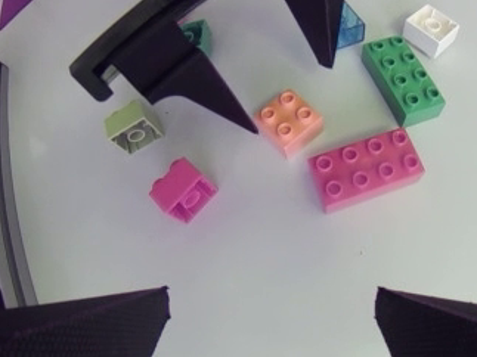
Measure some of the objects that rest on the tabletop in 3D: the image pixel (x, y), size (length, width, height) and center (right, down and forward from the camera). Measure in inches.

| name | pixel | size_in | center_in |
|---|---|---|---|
| pink toy brick | [182, 192] | [1.2, 0.8, 1.3] | [-1.3, 0.3, 8.2] |
| white toy brick | [429, 30] | [1.5, 1.4, 0.9] | [5.6, -4.5, 8.2] |

